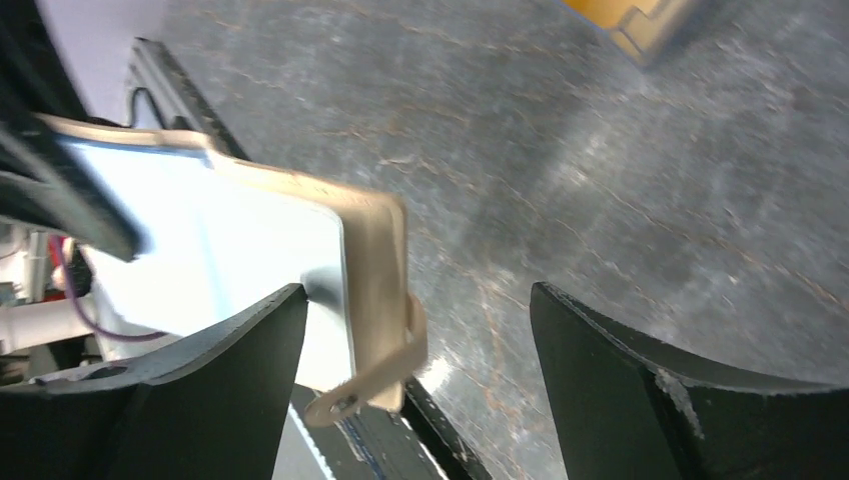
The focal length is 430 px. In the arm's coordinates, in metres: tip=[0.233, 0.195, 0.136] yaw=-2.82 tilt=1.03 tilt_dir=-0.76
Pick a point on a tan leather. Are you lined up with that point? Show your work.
Tan leather: pixel (387, 314)
Going straight down, the gripper lands at: (419, 291)
Gap right in the picture: about -0.009 m
Gap up in the picture: about -0.008 m
Picture right, in the arm's axes = (cos(yaw), sin(yaw)) = (cos(-2.82), sin(-2.82)) = (-0.949, -0.316)
Picture up, in the arm's axes = (-sin(yaw), cos(yaw)) = (0.316, -0.949)
Move = gap right * picture right + gap up * picture up = -0.009 * (-0.949, -0.316) + (-0.008) * (0.316, -0.949) = (0.006, 0.010) m
New position = tip + move = (0.233, 0.195) + (0.006, 0.010) = (0.239, 0.205) m
Length of the move = sqrt(0.006^2 + 0.010^2) = 0.012 m
Lined up (within 0.02 m)? 0.012 < 0.02, so yes
